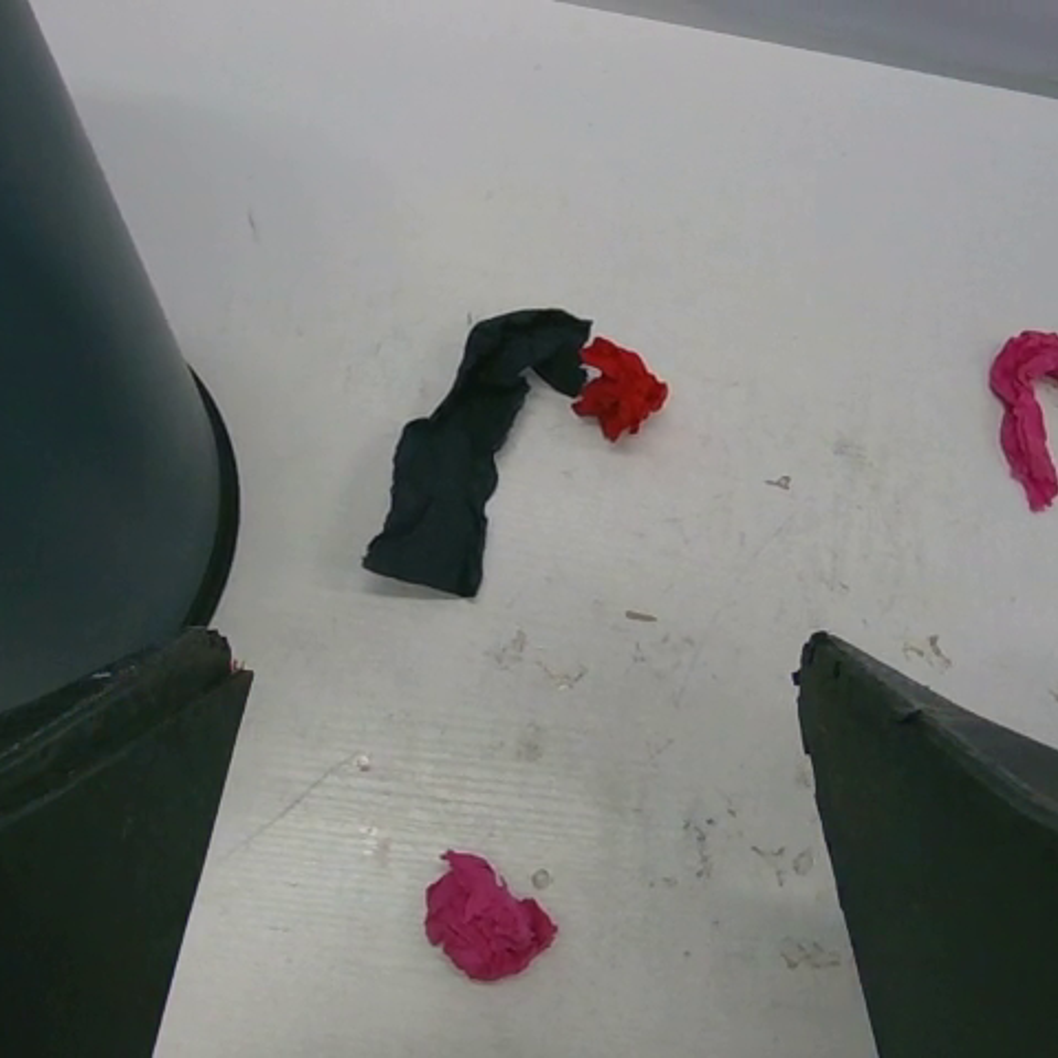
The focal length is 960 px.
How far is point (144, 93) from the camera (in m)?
0.472
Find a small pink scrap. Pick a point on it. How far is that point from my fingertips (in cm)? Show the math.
Where the fingertips would meet: pixel (512, 649), depth ≈ 14.9 cm
Small pink scrap: pixel (490, 926), depth ≈ 31.9 cm
Forward = object depth − fingertip depth = 31.9 − 14.9 = 17.0 cm
Right of the fingertips ≈ -1.3 cm
Down from the fingertips ≈ 11.2 cm
Straight-line distance = √(forward² + right² + down²) = √(17.0² + (-1.3)² + 11.2²) = 20.4 cm
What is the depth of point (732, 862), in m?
0.357
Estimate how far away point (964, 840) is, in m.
0.089
